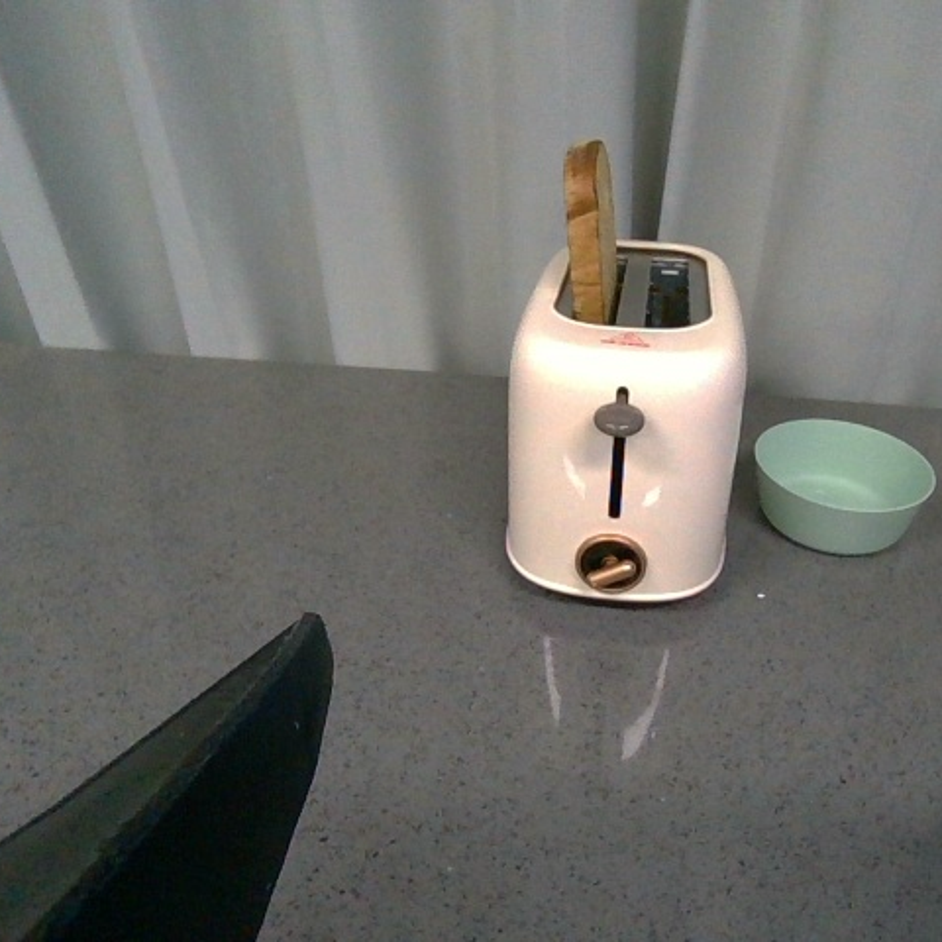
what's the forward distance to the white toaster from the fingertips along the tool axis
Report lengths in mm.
262 millimetres

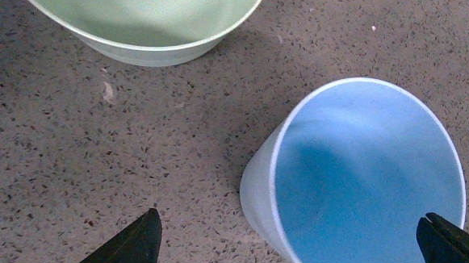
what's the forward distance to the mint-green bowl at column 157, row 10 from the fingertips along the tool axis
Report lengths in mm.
117 millimetres

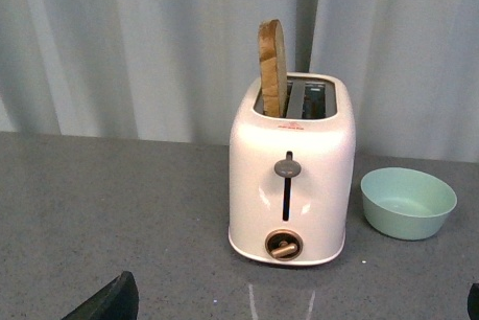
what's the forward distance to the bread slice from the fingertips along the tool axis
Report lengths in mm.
363 millimetres

